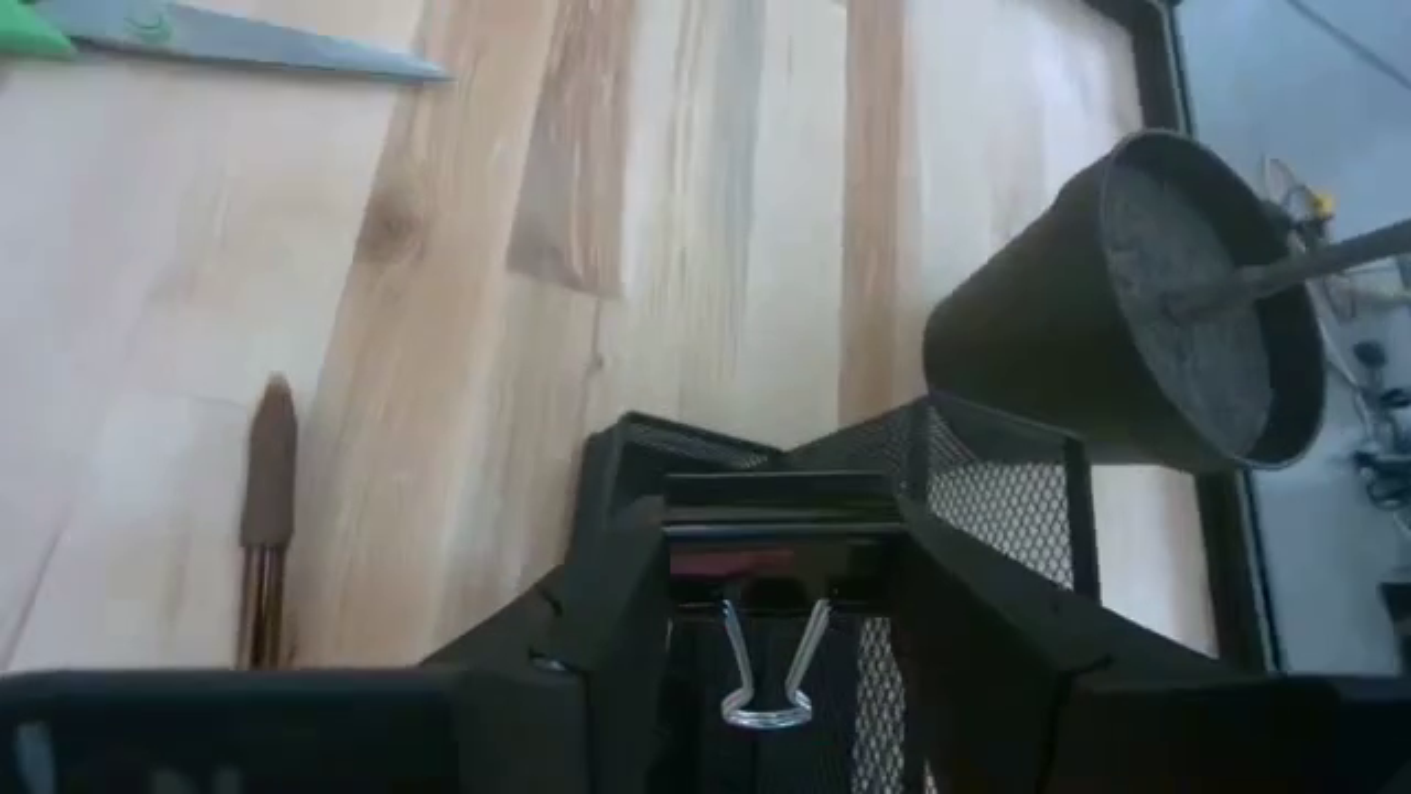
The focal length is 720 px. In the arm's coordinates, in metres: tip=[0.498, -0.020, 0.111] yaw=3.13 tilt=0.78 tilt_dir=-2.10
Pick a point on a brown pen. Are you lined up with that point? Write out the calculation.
Brown pen: pixel (267, 517)
Where the gripper would land, going straight down: (778, 524)
Error right in the picture ≈ -0.078 m
Error up in the picture ≈ 0.010 m
Picture right, in the arm's axes = (cos(yaw), sin(yaw)) = (cos(3.13), sin(3.13)) = (-1.000, 0.012)
Picture up, in the arm's axes = (-sin(yaw), cos(yaw)) = (-0.012, -1.000)
Move = error right × picture right + error up × picture up = -0.078 × (-1.000, 0.012) + 0.010 × (-0.012, -1.000) = (0.078, -0.011) m
Target = tip + move = (0.498, -0.020) + (0.078, -0.011) = (0.576, -0.031) m
Length of the move = √(0.078² + (-0.011)²) = 0.079 m
Lined up (within 0.02 m)? 0.079 ≥ 0.02, so no
